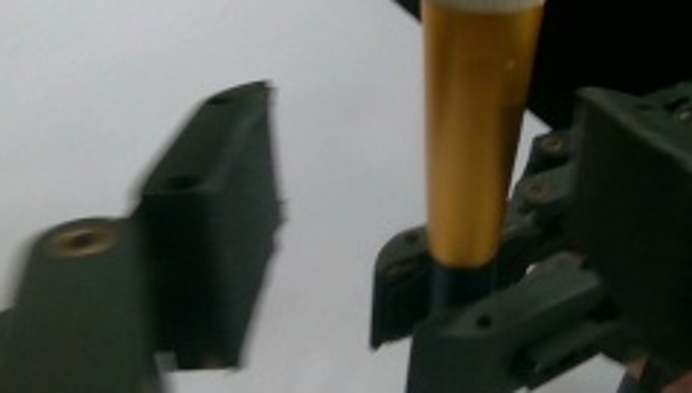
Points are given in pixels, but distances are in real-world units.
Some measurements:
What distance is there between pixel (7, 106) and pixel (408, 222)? 18.7 cm
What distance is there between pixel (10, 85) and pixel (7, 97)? 0.8 cm
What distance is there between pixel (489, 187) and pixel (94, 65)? 25.2 cm
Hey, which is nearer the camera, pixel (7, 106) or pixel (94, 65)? pixel (7, 106)
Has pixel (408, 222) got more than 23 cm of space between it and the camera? yes
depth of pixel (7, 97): 26.5 cm
